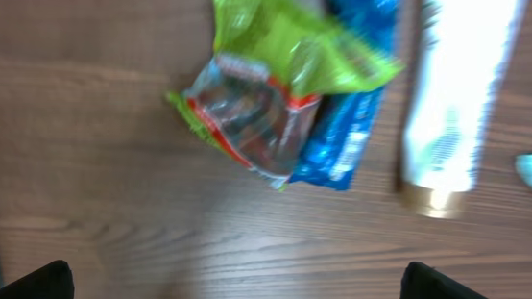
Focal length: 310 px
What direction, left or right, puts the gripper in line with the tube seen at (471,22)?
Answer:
Pretty sure it's right.
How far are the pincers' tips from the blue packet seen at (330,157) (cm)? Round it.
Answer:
Approximately 20 centimetres.
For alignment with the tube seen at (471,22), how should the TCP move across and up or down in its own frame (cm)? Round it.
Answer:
It's 19 centimetres right and 7 centimetres up.
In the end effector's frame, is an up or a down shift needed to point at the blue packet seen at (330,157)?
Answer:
It's down in the gripper's frame.
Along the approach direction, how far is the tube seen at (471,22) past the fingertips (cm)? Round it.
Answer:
Around 19 centimetres forward.
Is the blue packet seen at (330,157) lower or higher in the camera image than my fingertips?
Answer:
The blue packet seen at (330,157) is higher in the camera image.
